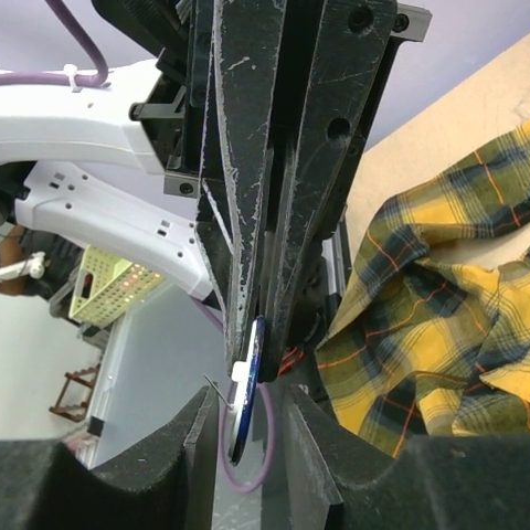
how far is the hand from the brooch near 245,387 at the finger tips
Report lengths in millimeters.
5 millimeters
